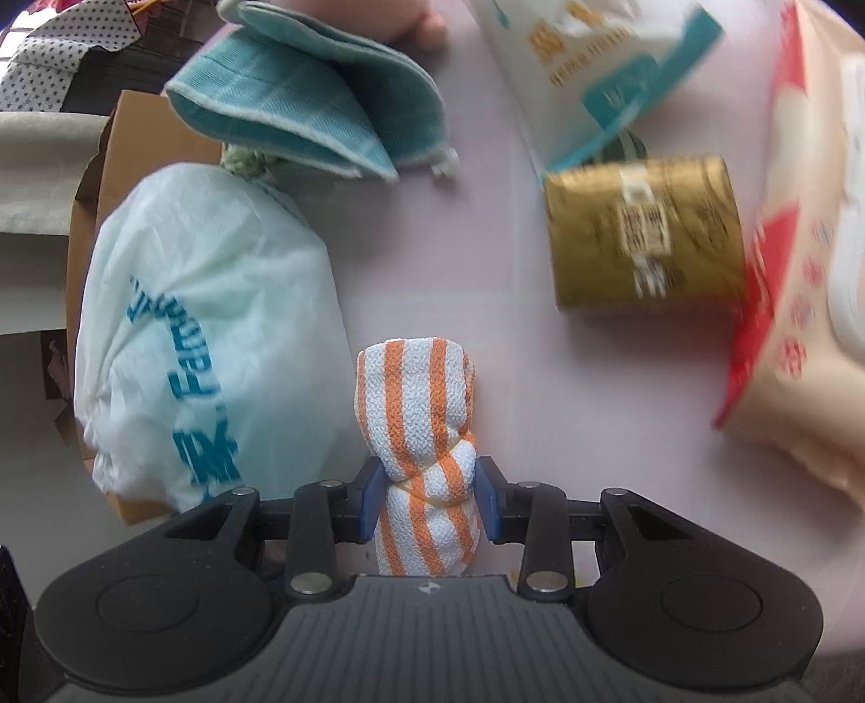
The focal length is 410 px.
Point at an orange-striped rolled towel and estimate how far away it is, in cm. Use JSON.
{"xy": [419, 433], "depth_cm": 13.1}
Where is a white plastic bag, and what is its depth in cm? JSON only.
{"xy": [206, 325], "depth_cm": 17.5}
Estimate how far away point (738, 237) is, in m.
0.117
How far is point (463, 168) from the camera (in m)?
0.196
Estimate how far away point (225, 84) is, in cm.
15.9
